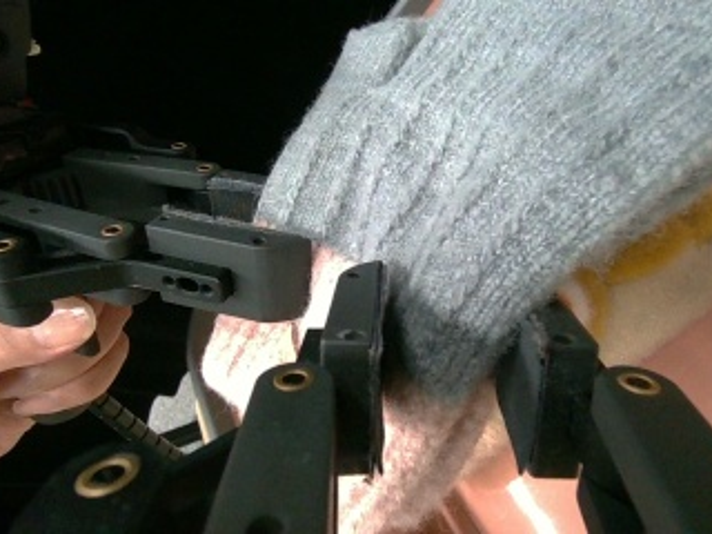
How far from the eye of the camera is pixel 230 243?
0.117 meters

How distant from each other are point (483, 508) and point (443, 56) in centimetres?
17.5

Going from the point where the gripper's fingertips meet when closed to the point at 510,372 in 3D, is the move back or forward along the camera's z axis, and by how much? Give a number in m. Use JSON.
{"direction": "back", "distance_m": 0.030}

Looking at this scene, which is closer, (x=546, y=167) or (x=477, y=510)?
(x=546, y=167)

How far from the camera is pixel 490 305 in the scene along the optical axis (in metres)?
0.080

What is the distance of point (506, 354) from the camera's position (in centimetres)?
8.3

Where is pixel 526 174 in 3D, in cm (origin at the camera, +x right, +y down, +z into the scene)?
(2.9, -1.6, 7.9)

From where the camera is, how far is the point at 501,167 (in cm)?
8.3

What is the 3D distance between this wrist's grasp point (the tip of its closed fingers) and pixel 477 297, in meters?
0.031

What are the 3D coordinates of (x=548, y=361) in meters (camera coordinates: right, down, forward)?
(0.028, 0.014, 0.068)

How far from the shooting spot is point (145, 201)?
0.164 m

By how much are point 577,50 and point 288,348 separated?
3.49 inches

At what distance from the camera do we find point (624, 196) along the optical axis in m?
0.070

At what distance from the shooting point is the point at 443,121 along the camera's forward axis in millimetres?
96

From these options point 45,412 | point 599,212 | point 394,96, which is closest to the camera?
point 599,212

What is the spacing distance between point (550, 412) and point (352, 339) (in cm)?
3.1

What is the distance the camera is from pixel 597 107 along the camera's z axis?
76 mm

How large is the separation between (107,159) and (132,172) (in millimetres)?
10

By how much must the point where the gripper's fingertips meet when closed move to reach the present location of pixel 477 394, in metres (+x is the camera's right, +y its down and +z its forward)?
(0.006, 0.017, -0.023)

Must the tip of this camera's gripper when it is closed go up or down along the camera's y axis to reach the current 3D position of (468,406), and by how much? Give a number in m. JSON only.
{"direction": "down", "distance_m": 0.019}

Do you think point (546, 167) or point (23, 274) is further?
point (23, 274)

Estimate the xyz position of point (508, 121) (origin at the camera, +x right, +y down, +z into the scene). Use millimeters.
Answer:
(28, -26, 86)

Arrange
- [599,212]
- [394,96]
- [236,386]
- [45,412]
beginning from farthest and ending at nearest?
[45,412], [236,386], [394,96], [599,212]

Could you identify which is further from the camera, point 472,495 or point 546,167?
point 472,495

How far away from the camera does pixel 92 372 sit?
0.185 m

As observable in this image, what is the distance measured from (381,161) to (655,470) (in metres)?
0.090
